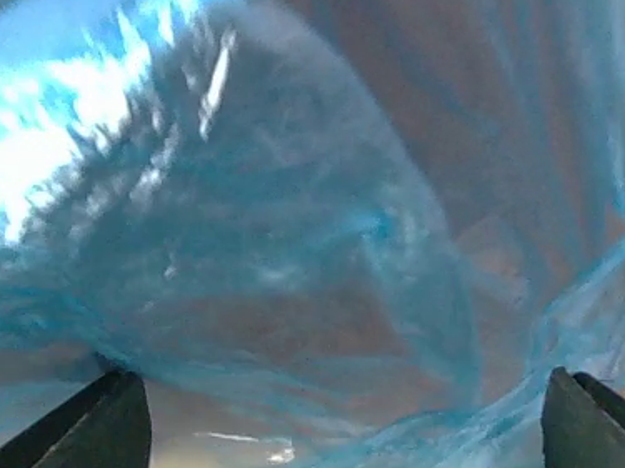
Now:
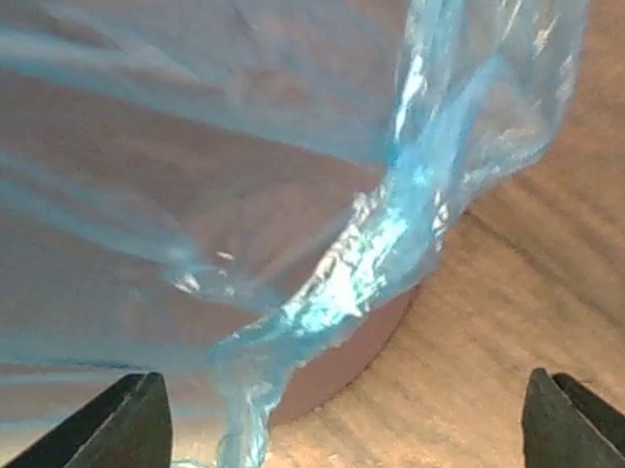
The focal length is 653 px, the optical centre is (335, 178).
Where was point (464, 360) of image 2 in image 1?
hidden
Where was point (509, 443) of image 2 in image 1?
out of view
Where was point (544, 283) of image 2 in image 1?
out of view
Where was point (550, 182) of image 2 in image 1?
out of view
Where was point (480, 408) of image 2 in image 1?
out of view
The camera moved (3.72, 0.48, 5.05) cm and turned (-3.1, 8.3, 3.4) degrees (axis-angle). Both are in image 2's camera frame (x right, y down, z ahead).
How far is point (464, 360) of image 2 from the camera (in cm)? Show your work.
In image 1: hidden, so can't triangulate
Depth ≈ 25.4 cm
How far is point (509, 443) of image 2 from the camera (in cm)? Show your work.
In image 1: out of view, so can't triangulate
Depth ≈ 23.7 cm
